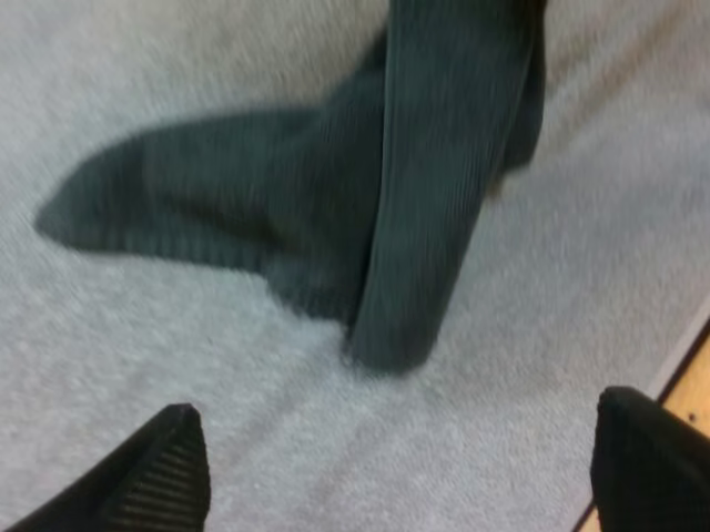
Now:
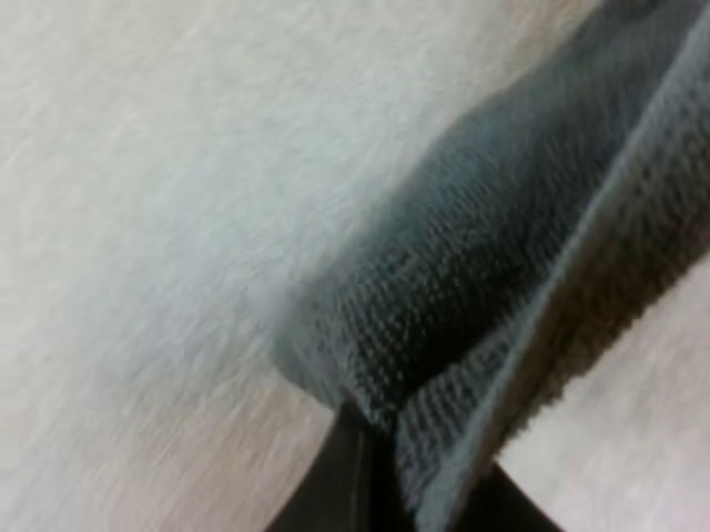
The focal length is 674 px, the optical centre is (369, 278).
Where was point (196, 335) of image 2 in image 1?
out of view
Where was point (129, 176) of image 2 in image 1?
out of view
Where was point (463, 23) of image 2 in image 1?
[298, 73]
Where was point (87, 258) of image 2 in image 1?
out of view
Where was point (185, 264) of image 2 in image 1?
out of view
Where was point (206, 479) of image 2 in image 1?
out of view
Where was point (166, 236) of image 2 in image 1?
out of view
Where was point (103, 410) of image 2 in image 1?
out of view
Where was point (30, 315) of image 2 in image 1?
out of view
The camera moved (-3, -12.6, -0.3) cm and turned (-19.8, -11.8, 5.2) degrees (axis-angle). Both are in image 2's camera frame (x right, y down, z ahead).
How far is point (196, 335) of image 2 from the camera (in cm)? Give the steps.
Same point in image 1: out of view, so can't triangulate
Depth by eye ≈ 36.9 cm
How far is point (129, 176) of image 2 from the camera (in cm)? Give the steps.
Same point in image 1: out of view, so can't triangulate
Depth by eye ≈ 37.7 cm
